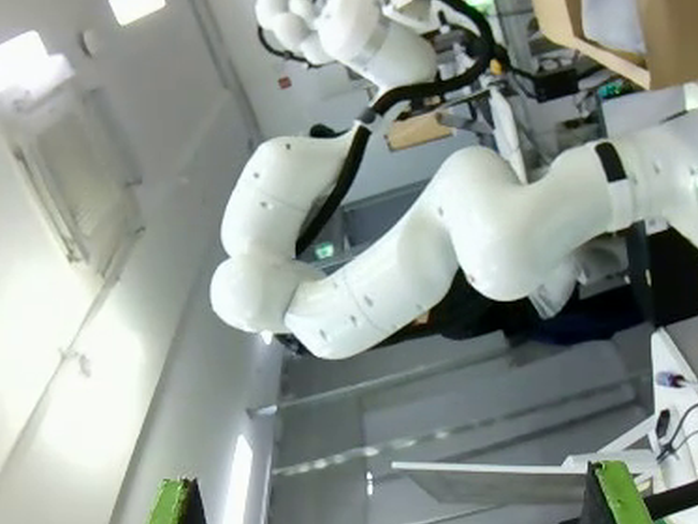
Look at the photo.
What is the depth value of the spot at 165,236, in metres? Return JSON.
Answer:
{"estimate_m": 3.637}
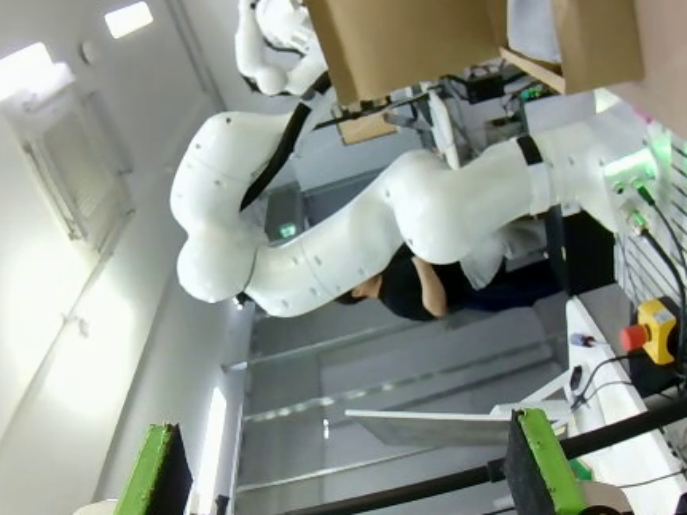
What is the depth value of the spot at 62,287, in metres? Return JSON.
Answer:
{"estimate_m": 2.467}
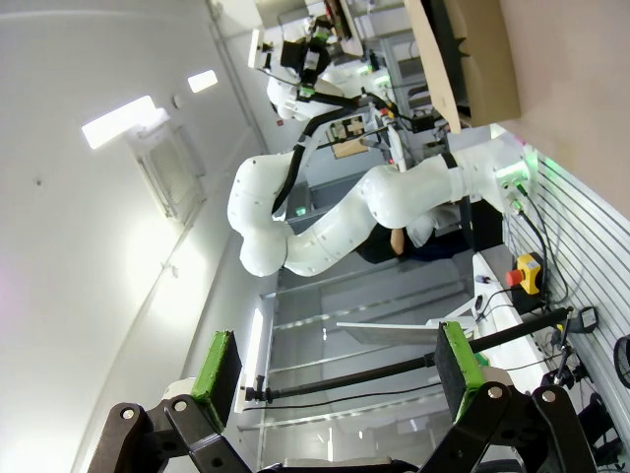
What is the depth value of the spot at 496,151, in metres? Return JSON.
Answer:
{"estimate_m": 0.740}
